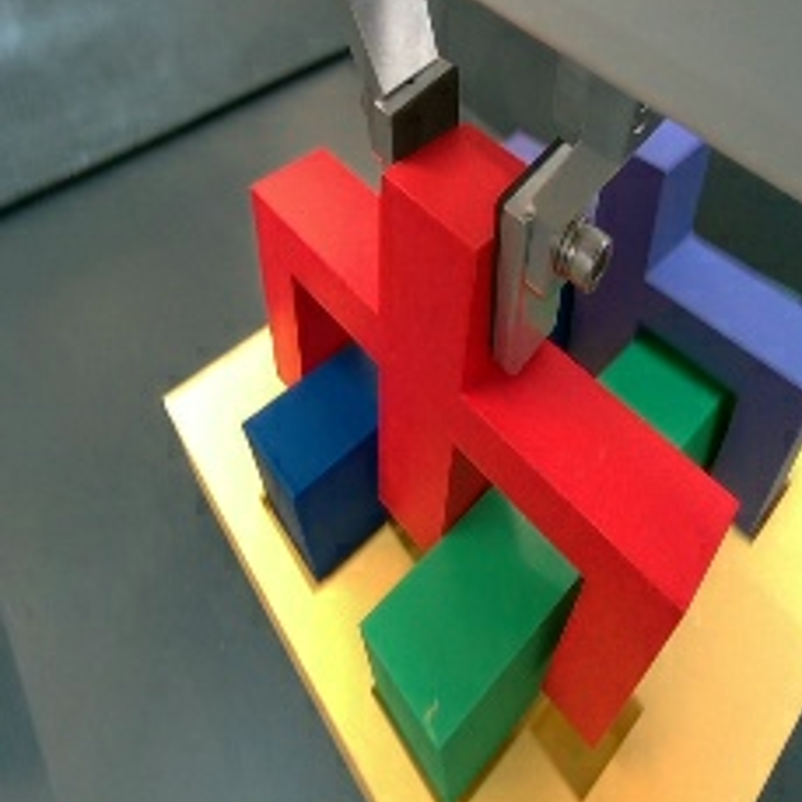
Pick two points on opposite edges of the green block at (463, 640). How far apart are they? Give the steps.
Physical span ≈ 4.9 cm
Endpoints: (402, 581), (527, 703)
Apparent span = √((527 − 402)² + (703 − 581)²) = 175 px
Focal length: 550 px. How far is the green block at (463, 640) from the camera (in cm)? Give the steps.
Distance = focal length × physical span ÷ apparent span = 550 × 4.9 ÷ 175 = 15.4 cm
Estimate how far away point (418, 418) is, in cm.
15.1
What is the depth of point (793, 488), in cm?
22.3
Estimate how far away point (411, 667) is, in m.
0.139
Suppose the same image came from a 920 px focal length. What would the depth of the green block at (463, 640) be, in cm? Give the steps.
Distance = focal length × physical span ÷ apparent span = 920 × 4.9 ÷ 175 = 25.8 cm
